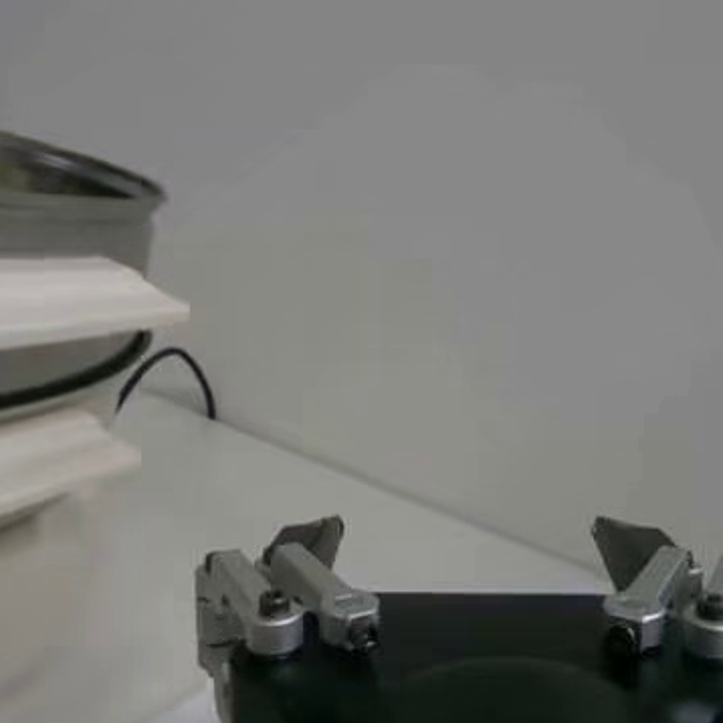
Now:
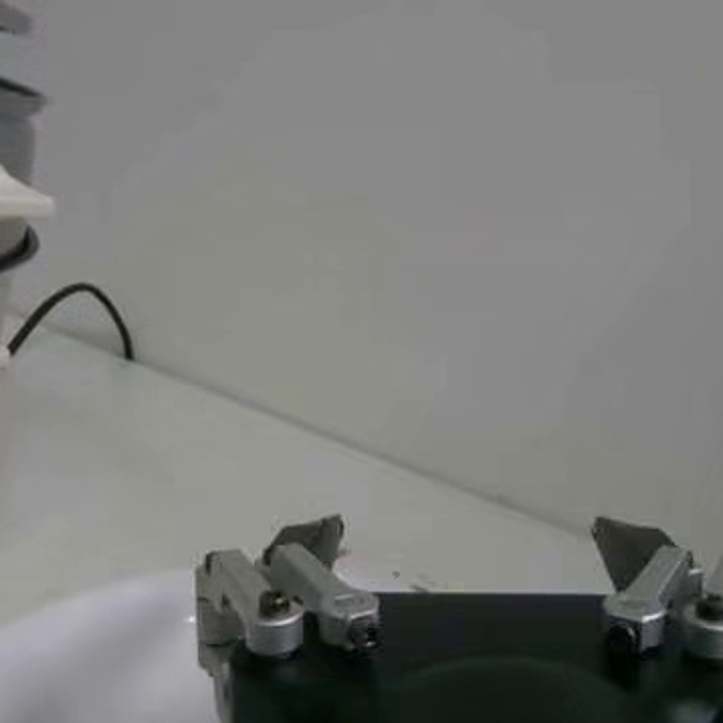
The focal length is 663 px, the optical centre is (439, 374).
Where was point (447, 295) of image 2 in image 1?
[536, 358]
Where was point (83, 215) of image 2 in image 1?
[170, 277]
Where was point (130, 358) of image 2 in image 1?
[212, 417]
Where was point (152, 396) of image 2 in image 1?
[237, 459]
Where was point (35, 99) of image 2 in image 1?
[157, 198]
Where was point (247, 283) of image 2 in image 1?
[331, 345]
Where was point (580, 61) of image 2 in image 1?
[677, 122]
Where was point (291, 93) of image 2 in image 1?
[378, 158]
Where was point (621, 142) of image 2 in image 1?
[721, 203]
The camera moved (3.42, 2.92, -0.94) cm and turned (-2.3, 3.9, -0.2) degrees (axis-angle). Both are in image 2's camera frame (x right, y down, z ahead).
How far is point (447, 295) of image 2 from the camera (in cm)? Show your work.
Match in image 1: (536, 358)
Lens distortion: small
Without the rotation = (536, 358) rotated by (2.3, -3.9, 0.2) degrees = (491, 332)
Disparity in x = 491 − 447 = 44 px
Pixels from centre = 491 − 439 = 52 px
Depth = (focal length × move right − pixels from centre × move ahead) / disparity = (663 × 3.42 − 52 × (-0.94)) / 44 = (2267.46 − (-48.88)) / 44 = 2316.34 / 44 = 52.6 cm
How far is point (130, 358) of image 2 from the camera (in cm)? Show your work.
Match in image 1: (212, 417)
Lens distortion: small
Without the rotation = (212, 417) rotated by (2.3, -3.9, 0.2) degrees = (161, 390)
Disparity in y = 390 − 358 = 32 px
Pixels from centre = 390 − 374 = 16 px
Depth = (focal length × move down − pixels from centre × move ahead) / disparity = (663 × 2.92 − 16 × (-0.94)) / 32 = (1935.96 − (-15.04)) / 32 = 1951 / 32 = 61.0 cm
